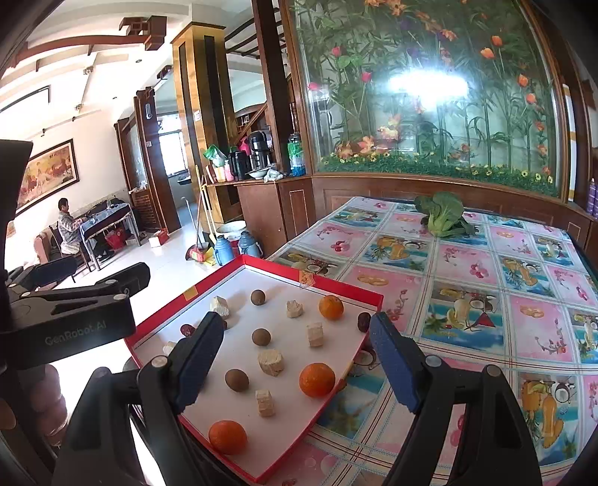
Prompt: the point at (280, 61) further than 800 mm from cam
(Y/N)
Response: Y

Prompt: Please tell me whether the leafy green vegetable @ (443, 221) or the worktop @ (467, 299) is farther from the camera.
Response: leafy green vegetable

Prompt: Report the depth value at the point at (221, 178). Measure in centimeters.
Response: 184.1

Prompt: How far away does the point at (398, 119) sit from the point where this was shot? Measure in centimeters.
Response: 110.5

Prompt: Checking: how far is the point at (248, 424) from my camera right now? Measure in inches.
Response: 6.6

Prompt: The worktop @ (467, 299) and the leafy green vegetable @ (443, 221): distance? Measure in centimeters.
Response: 22.4

